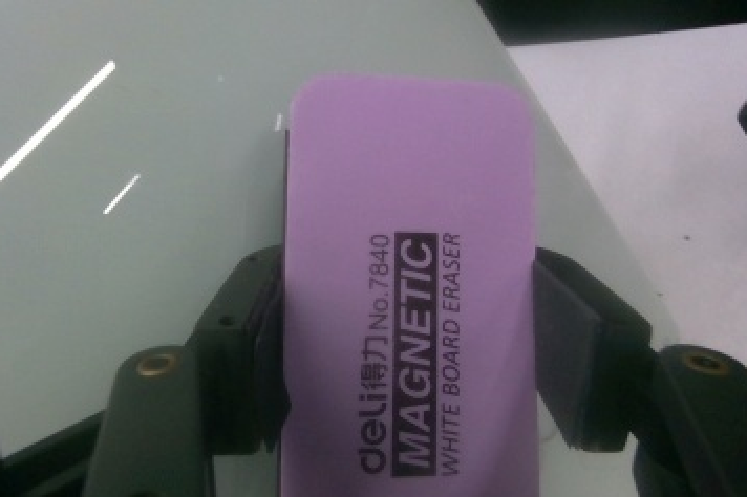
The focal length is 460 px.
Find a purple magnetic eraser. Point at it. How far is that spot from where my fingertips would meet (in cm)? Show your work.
Where the fingertips would meet: pixel (400, 277), depth ~ 11.2 cm
Purple magnetic eraser: pixel (410, 231), depth ~ 8.3 cm
Forward = object depth - fingertip depth = 8.3 - 11.2 = -2.9 cm
Right of the fingertips ~ -0.1 cm
Down from the fingertips ~ -1.0 cm
Straight-line distance = sqrt(forward**2 + right**2 + down**2) = sqrt((-2.9)**2 + (-0.1)**2 + (-1.0)**2) = 3.1 cm
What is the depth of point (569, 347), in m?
0.07
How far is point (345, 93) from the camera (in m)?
0.09
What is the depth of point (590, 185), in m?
0.34
